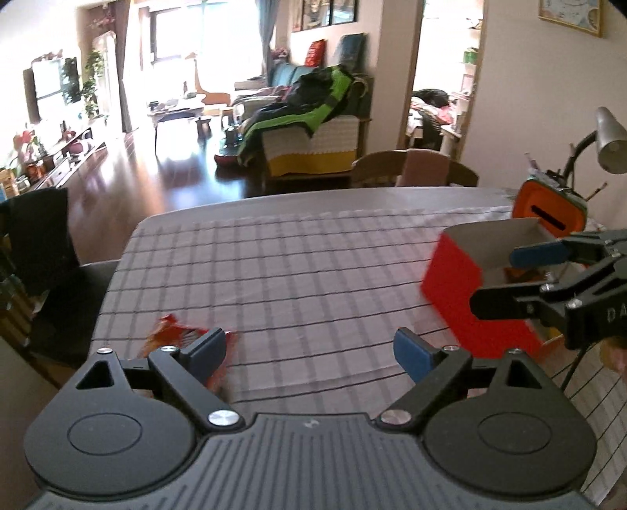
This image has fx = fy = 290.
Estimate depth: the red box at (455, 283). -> 0.35 m.
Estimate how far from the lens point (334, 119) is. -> 1.79 m.
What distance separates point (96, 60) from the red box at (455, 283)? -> 4.49 m.
